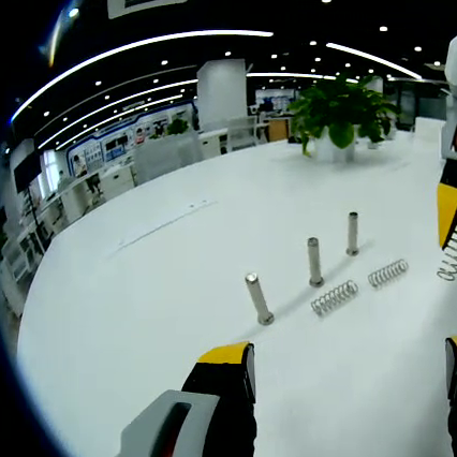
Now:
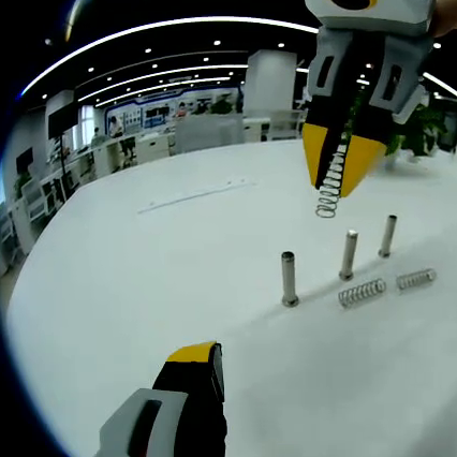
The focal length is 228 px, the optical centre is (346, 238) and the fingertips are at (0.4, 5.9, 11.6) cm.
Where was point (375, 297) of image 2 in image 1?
[349, 298]
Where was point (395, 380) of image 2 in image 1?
[379, 381]
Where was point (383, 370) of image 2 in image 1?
[366, 373]
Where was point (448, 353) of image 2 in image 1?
[431, 345]
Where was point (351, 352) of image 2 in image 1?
[332, 359]
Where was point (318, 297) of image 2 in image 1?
[292, 310]
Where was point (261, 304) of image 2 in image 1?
[239, 326]
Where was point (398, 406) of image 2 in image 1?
[385, 406]
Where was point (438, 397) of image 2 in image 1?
[425, 392]
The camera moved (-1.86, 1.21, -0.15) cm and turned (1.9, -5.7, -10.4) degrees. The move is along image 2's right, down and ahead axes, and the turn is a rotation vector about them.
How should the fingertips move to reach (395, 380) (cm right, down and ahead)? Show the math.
In image 1: (379, 381)
Lens distortion: too large to triangulate
Depth by eye ~ 16.0 cm
Right of the camera ~ 4.1 cm
Down from the camera ~ 11.8 cm
Offset = (right, down, depth) - fingertips = (4.1, 11.8, 16.0) - (0.4, 5.9, 11.6) = (3.7, 5.9, 4.4) cm
Between the fingers? no
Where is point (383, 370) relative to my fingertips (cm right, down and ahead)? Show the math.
In image 1: (366, 373)
Lens distortion: too large to triangulate
Depth by eye ~ 16.8 cm
Right of the camera ~ 3.1 cm
Down from the camera ~ 11.2 cm
Offset = (right, down, depth) - fingertips = (3.1, 11.2, 16.8) - (0.4, 5.9, 11.6) = (2.7, 5.3, 5.2) cm
Between the fingers? no
